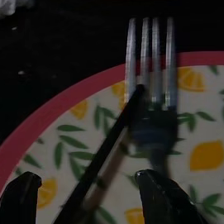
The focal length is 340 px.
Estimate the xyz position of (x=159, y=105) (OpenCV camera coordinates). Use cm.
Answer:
(2.2, -0.3, 16.5)

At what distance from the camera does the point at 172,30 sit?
204 mm

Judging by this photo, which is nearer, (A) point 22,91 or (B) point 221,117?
(B) point 221,117

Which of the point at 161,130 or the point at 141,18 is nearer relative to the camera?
the point at 161,130

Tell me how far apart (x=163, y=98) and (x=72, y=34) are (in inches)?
3.33

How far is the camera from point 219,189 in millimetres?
142

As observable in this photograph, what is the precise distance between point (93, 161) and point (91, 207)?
2.0 centimetres

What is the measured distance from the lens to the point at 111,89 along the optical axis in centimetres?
17.0

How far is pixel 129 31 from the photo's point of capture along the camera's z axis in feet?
0.689

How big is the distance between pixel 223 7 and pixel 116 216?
0.154 metres

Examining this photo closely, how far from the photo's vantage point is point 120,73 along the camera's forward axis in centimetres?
17.6

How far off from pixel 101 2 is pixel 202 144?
129 millimetres

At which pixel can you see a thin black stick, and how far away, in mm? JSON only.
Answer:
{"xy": [91, 167], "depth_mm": 143}

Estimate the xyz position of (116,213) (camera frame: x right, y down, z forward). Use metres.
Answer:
(0.002, 0.041, 0.136)

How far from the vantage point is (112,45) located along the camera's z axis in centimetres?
20.9

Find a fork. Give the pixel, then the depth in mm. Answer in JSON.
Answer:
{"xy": [150, 64], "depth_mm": 184}

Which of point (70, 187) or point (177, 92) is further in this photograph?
point (177, 92)

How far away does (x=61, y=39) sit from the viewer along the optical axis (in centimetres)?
21.7

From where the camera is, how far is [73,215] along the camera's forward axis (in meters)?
0.133
